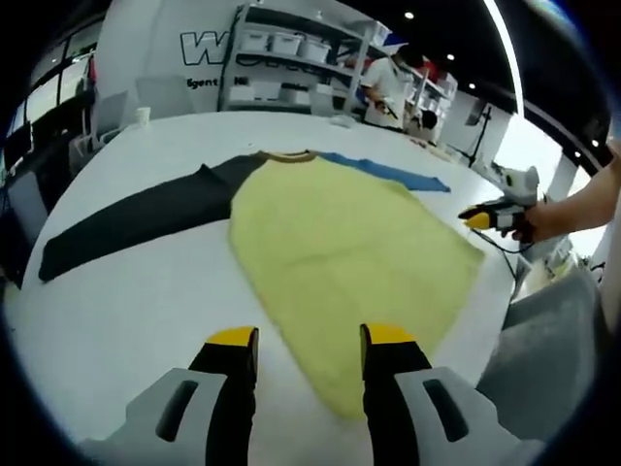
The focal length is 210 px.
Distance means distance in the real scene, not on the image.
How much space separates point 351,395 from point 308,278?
0.367 feet

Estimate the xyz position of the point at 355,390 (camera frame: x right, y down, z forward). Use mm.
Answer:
(30, 115, 115)

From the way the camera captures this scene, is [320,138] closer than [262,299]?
No

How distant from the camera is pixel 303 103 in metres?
2.051

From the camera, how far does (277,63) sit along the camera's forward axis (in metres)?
1.965

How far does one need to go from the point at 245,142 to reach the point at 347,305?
448 millimetres

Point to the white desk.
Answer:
(116,320)

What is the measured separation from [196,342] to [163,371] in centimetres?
3.8

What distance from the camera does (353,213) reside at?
294 millimetres

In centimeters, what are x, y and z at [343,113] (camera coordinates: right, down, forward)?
(36.1, -152.6, 229.9)

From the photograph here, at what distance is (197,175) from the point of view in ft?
0.928

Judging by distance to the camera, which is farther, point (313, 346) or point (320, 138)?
point (320, 138)

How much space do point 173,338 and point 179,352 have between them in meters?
0.013

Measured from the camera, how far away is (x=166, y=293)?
137 mm

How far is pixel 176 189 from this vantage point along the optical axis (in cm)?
24.5

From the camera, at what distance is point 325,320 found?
0.518 ft

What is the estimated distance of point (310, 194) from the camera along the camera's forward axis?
0.306 meters
